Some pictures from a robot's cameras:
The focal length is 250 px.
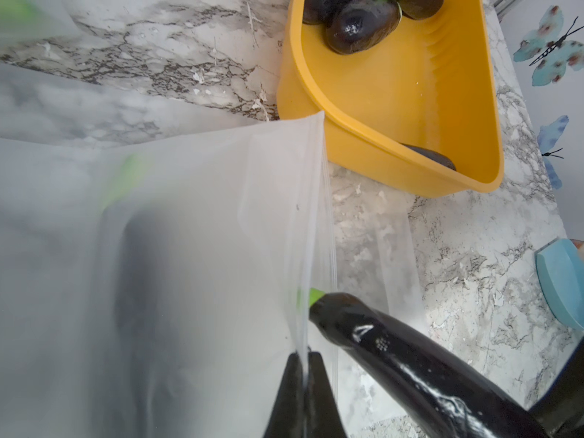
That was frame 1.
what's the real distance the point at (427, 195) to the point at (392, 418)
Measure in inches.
Close to 8 inches.
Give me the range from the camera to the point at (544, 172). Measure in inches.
The camera is 19 inches from the point at (544, 172).
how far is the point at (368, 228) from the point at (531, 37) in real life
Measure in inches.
approx 26 inches
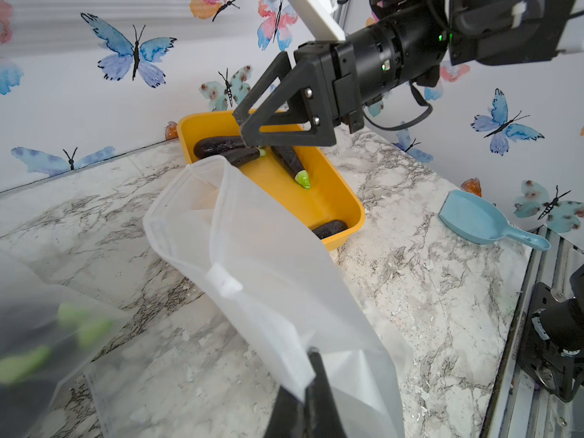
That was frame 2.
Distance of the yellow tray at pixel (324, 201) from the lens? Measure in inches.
I'd estimate 20 inches.
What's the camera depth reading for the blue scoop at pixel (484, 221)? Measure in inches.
Roughly 22 inches from the viewpoint.
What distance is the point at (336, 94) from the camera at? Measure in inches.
8 inches or so.
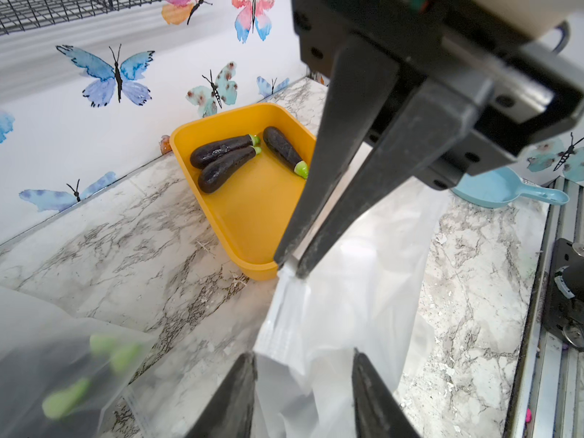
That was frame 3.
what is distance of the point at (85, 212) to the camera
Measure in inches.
I'd say 18 inches.
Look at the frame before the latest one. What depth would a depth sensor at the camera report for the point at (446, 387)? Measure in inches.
Maybe 13 inches.
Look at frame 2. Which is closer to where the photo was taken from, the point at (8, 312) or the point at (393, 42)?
The point at (393, 42) is in front.
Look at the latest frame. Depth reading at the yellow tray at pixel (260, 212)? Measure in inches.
I'd say 18 inches.
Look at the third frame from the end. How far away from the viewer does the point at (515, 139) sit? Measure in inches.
Estimated at 18 inches.
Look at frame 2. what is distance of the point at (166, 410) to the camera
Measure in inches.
That's 11 inches.
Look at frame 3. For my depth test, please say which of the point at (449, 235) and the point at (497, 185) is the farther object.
I think the point at (497, 185).
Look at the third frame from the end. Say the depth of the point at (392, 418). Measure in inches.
Close to 8 inches.
